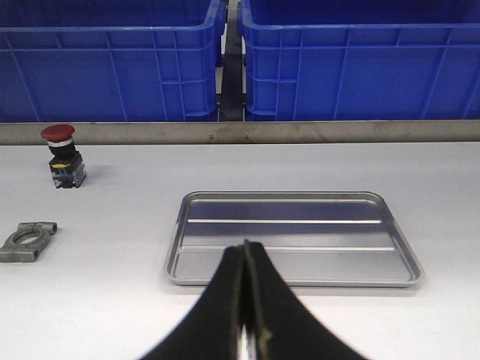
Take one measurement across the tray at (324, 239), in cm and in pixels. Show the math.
Real size: about 23.9 cm
Edges: (172, 239), (405, 239)
Apparent size = 405 - 172 = 233 px
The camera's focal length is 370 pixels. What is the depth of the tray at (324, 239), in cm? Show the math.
Distance = focal length * real size / apparent size = 370 * 23.9 / 233 = 38.0 cm
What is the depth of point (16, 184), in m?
0.497
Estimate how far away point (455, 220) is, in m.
0.417
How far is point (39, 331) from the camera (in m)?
0.300
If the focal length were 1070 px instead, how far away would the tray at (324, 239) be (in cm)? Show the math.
Distance = focal length * real size / apparent size = 1070 * 23.9 / 233 = 109.8 cm
